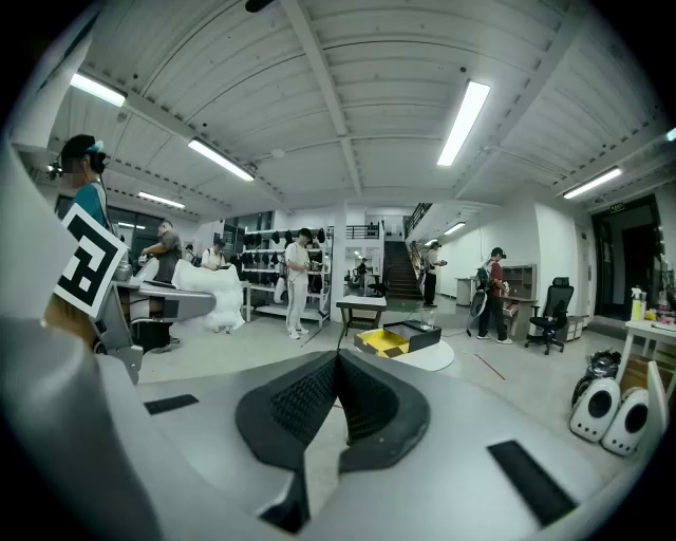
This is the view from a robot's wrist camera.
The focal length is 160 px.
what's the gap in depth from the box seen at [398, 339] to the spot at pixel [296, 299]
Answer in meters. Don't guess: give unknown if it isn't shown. about 1.62m
